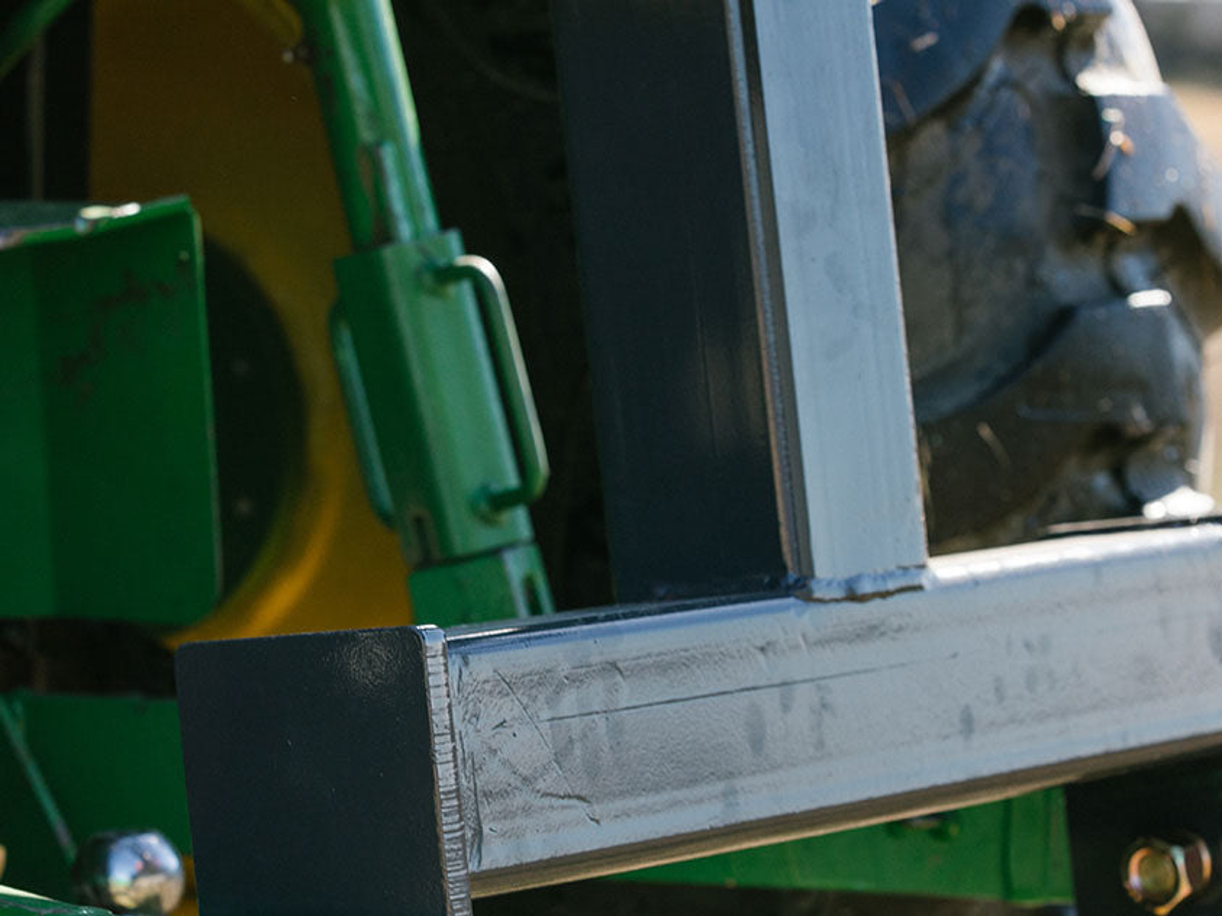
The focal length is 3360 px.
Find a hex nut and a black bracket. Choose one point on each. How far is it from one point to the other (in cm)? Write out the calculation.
Hex nut: pixel (1166, 871), depth ≈ 151.7 cm
Black bracket: pixel (1211, 800), depth ≈ 152.6 cm
Offset in the image plane ≈ 3.9 cm
Depth offset = 152.6 - 151.7 = 0.9 cm
Total distance = √(offset in the image plane² + depth offset²) = √(3.9² + 0.9²) = 4.0 cm
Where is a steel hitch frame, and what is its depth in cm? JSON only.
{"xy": [734, 763], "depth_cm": 130.4}
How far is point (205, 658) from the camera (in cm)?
125.8
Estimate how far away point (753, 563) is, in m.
1.396
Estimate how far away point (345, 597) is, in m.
1.742
